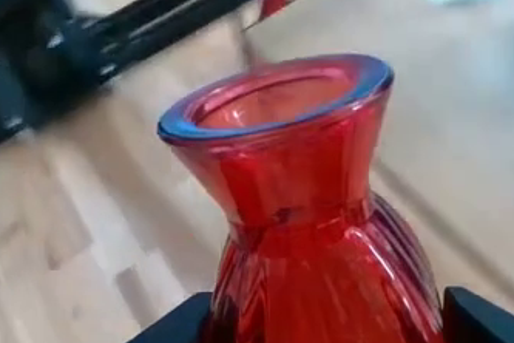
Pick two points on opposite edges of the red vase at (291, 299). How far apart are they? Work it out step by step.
Real size ≈ 4.0 cm
Endpoints: (213, 315), (430, 273)
Apparent size = √((430 - 213)² + (315 - 273)²) = 221 px
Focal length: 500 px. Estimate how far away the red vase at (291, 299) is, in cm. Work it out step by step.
Distance from the camera = focal length · real size / apparent size = 500 · 4.0 / 221 = 9.0 cm
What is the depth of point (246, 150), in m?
0.073
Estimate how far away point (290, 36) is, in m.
0.313
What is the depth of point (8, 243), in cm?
45.4
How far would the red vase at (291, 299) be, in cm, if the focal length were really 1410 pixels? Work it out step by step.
Distance from the camera = focal length · real size / apparent size = 1410 · 4.0 / 221 = 25.5 cm
